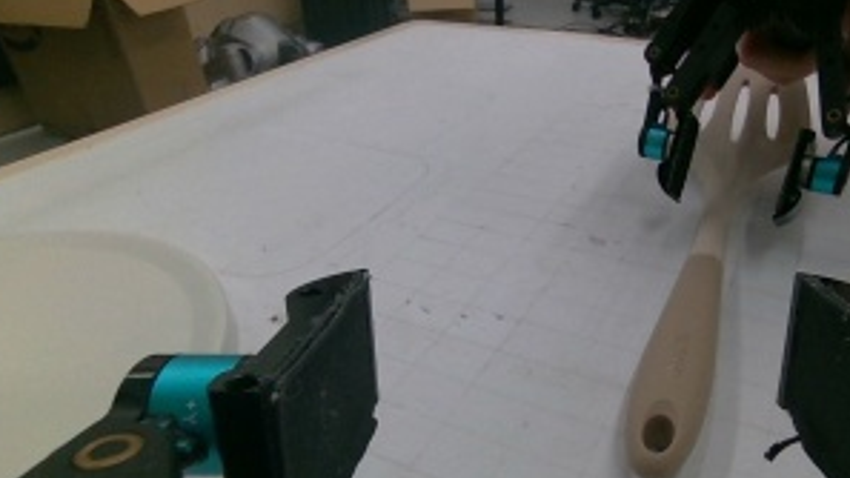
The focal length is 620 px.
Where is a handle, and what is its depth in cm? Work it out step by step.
Pixel: (671, 379)
Edges: (642, 358), (712, 375)
Size in the image = √((712 − 642)² + (375 − 358)²) = 72 px
Physical size ≈ 2.2 cm
Depth = focal length × physical size ÷ size in the image = 620 × 2.2 ÷ 72 = 18.9 cm
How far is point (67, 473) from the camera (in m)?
0.059
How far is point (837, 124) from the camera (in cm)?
26.0
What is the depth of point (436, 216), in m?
0.317
